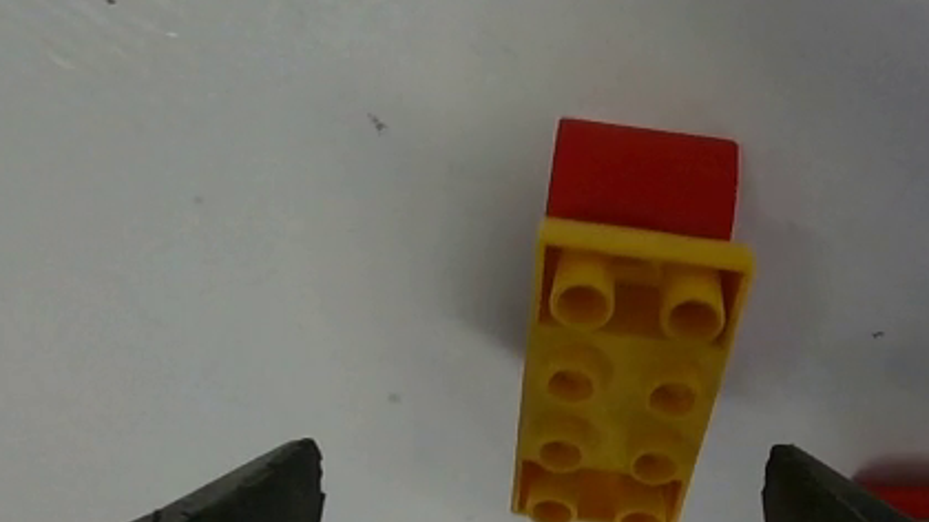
the yellow brick at (x=631, y=381) horizontal offset from tool tip ... 1.5 centimeters to the right
the red brick at (x=642, y=180) along-axis offset from fingertips ... 3.4 centimeters
fingertip-to-red brick at (x=642, y=180) lateral offset ... 1.7 centimeters to the right
the yellow brick at (x=631, y=381) depth ... 13.9 centimeters
